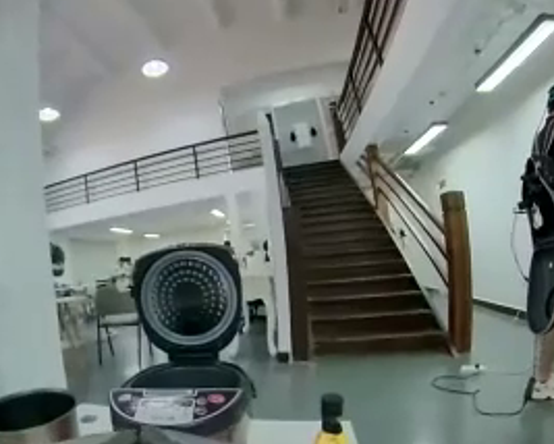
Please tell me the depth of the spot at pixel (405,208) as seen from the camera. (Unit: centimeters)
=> approx. 376.5cm
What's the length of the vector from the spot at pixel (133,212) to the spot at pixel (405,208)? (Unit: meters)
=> approx. 4.994m
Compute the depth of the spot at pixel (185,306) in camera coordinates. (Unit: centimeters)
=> approx. 70.7cm
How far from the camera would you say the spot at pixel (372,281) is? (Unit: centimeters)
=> approx. 346.4cm
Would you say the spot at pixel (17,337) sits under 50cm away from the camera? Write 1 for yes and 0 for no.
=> 0
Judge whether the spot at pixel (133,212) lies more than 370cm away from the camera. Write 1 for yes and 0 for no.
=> 1
